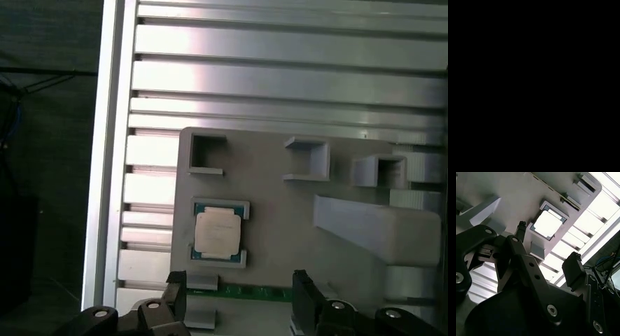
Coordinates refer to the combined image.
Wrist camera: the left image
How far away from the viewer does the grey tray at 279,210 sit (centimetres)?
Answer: 28 cm
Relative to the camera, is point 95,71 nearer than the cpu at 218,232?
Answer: no
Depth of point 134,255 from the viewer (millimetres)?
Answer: 290 mm
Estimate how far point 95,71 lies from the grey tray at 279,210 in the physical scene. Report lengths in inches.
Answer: 45 in
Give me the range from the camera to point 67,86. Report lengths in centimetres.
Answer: 114 cm
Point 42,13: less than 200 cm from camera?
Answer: yes
